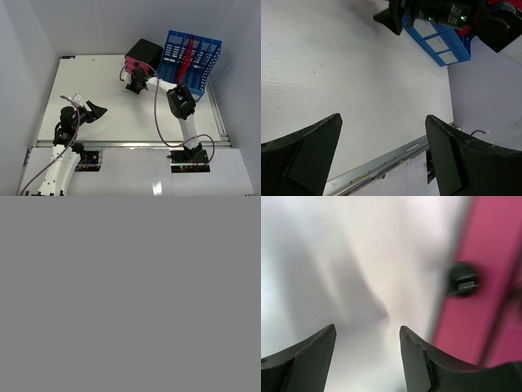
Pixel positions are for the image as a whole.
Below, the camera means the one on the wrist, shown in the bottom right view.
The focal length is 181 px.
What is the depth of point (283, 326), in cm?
14.4
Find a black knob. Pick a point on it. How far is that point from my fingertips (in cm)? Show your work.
Where the fingertips would meet: at (366, 329), depth ≈ 14.9 cm
Black knob: at (462, 279), depth ≈ 14.2 cm
Forward = object depth - fingertip depth = 14.2 - 14.9 = -0.7 cm
Right of the fingertips ≈ 7.5 cm
Down from the fingertips ≈ -4.0 cm
Total distance = √(forward² + right² + down²) = √((-0.7)² + 7.5² + (-4.0)²) = 8.5 cm
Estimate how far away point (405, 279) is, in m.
0.164
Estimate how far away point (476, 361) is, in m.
0.153
